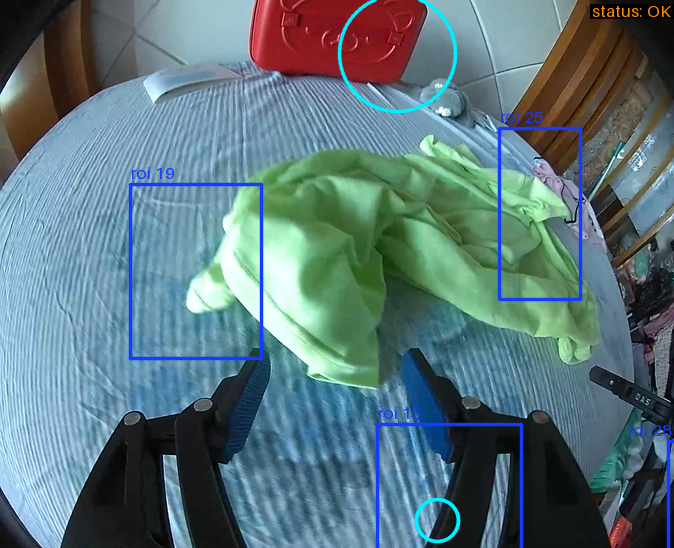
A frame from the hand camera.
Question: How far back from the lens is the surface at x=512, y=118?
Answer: Around 67.3 centimeters

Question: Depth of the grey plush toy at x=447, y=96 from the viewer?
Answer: Around 36.5 centimeters

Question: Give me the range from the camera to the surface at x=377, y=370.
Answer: Around 14.8 centimeters

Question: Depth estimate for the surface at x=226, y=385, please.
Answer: Around 8.3 centimeters

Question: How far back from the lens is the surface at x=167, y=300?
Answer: Around 15.3 centimeters

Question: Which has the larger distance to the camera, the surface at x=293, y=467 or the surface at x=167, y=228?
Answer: The surface at x=167, y=228

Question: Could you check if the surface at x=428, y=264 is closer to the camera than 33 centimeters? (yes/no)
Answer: Yes

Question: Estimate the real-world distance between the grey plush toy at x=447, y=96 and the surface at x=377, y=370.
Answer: Around 50.5 centimeters

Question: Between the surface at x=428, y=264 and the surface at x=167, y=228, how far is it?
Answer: Around 20.8 centimeters

